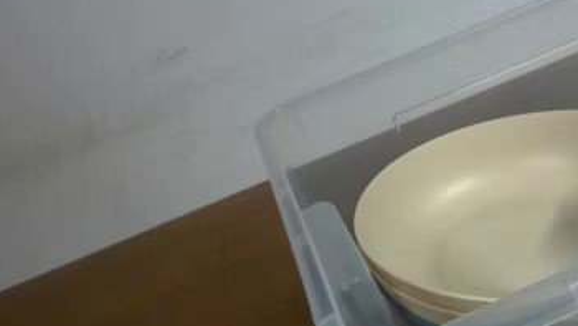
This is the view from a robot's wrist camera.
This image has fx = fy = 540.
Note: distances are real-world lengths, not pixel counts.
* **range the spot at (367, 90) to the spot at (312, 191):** 8.7 centimetres
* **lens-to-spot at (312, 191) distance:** 41.4 centimetres
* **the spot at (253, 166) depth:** 64.5 centimetres
